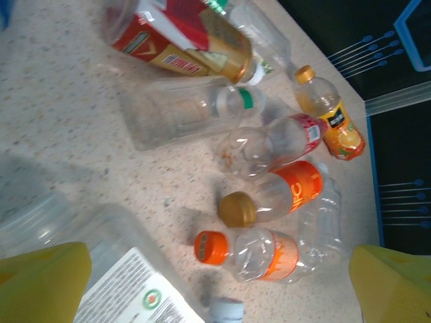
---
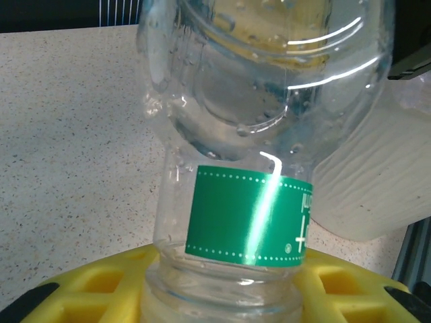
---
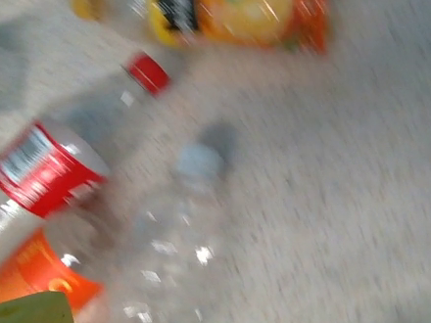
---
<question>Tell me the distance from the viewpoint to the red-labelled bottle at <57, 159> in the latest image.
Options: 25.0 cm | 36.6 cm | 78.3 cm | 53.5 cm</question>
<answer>25.0 cm</answer>
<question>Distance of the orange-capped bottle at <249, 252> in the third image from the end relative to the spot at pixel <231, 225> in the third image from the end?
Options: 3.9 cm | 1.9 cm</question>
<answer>3.9 cm</answer>
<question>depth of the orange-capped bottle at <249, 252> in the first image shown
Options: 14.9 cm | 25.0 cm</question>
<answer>25.0 cm</answer>
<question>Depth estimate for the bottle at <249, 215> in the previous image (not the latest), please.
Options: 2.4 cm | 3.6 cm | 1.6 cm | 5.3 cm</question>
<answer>5.3 cm</answer>
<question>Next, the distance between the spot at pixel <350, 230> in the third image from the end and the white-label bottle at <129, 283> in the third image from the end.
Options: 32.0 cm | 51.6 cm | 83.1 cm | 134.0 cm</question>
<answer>51.6 cm</answer>
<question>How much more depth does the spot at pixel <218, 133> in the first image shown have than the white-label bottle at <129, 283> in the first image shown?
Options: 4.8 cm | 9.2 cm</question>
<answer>9.2 cm</answer>
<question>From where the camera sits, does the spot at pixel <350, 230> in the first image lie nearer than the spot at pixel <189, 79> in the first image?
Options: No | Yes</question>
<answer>No</answer>
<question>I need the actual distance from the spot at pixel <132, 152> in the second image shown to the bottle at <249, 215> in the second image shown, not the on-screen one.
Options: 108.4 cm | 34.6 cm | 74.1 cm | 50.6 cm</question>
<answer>34.6 cm</answer>
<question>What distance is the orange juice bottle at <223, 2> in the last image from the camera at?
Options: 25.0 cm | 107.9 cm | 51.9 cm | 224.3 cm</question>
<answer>25.0 cm</answer>
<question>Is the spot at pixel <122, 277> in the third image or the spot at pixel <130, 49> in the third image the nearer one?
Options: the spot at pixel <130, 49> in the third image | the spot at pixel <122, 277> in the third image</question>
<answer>the spot at pixel <122, 277> in the third image</answer>
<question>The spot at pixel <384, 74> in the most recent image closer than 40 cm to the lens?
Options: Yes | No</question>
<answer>Yes</answer>
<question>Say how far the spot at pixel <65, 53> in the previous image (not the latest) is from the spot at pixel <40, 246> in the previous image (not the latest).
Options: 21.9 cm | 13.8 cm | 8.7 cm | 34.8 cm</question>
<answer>34.8 cm</answer>
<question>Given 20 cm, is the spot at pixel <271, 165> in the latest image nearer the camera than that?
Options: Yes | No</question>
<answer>No</answer>
